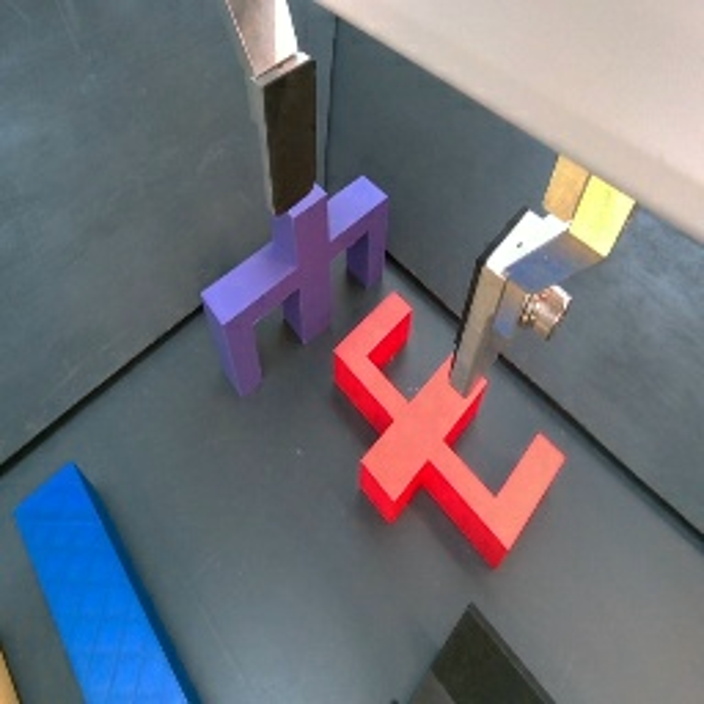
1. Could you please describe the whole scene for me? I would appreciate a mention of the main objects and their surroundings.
Two gripper fingers reach into a dark grey, walled area with a purple, three-legged block standing near the corner and a red block of a similar branching shape lying flat in front of it. A long blue block sits at the lower left, and part of a pale surface crosses the upper right.
2. What distance separates the purple block near (295, 284) from the camera, in centimetres?
31.8 centimeters.
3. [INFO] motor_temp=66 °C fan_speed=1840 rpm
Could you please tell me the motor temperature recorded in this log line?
The recorded motor temperature is 66 °C.
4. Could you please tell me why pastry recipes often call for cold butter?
Cold butter stays in small pieces that release steam in the oven, which helps make the pastry flaky.
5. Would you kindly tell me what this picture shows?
It shows a gripper above colourful blocks, including purple, red and blue ones, in a dark grey walled area.
